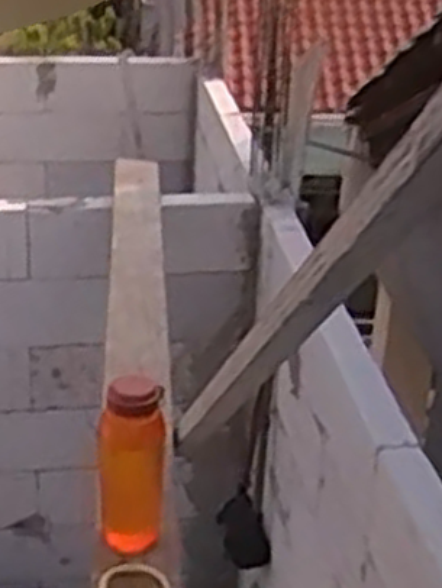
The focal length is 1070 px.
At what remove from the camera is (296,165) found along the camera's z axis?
8.506 feet

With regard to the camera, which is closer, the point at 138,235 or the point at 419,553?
the point at 419,553

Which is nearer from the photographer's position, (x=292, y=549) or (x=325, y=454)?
(x=325, y=454)

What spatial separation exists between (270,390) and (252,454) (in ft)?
0.749

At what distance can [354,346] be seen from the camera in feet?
6.126

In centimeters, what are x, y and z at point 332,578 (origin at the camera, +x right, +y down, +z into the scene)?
(19.7, 51.0, 196.0)

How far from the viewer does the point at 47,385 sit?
265.9 cm

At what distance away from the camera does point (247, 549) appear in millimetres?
2498

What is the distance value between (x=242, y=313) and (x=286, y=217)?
9.70 inches

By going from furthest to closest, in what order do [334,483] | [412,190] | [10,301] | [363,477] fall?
[10,301] > [334,483] > [363,477] > [412,190]

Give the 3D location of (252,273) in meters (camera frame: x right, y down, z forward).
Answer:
(0.071, -0.048, 2.477)

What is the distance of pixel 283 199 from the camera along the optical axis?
254.2 centimetres

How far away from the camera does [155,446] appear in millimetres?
1315

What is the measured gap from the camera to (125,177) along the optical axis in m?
2.460

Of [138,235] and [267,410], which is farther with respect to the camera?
[267,410]

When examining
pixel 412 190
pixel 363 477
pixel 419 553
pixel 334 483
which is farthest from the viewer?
pixel 334 483

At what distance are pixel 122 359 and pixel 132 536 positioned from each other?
516 mm

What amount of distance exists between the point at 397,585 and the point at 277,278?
2.937ft

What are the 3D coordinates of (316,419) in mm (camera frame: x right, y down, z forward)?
(175, 232, 2017)

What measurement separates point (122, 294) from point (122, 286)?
0.027 meters

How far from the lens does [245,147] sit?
9.588 ft

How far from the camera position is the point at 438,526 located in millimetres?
1503

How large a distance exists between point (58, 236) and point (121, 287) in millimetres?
659
